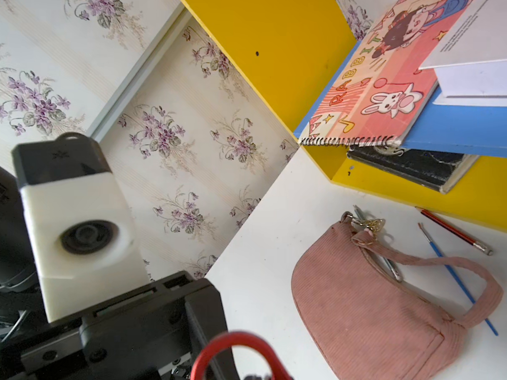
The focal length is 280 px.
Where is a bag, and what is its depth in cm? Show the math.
Position in the image: (371, 328)
Edges: (322, 234), (451, 364)
Span in the image = sqrt((451 - 322)**2 + (364 - 234)**2) = 183 px
Actual span ~ 25.2 cm
Depth = focal length * actual span / span in the image = 280 * 25.2 / 183 = 38.6 cm
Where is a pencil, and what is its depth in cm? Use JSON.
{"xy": [454, 230], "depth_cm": 36.4}
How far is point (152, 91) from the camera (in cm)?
62.5
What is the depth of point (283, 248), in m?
0.595
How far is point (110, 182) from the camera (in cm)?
11.1
